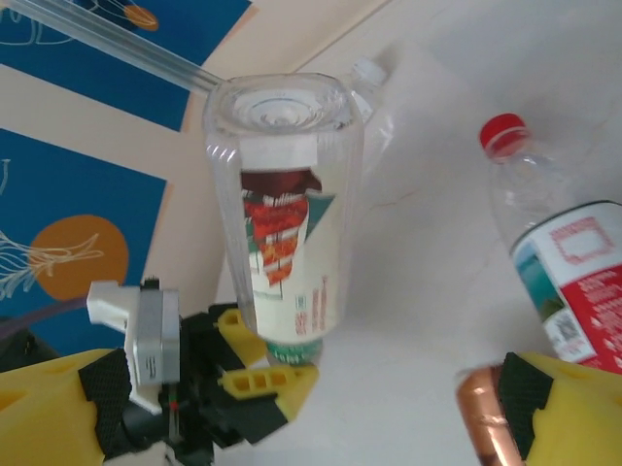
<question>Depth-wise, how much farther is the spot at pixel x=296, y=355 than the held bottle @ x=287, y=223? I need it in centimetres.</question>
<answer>10.1</answer>
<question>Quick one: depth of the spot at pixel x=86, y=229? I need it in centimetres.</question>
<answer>69.3</answer>
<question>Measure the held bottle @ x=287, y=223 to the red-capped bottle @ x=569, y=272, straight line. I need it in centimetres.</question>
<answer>15.4</answer>
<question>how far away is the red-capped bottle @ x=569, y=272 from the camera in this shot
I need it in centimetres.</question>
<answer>19.6</answer>
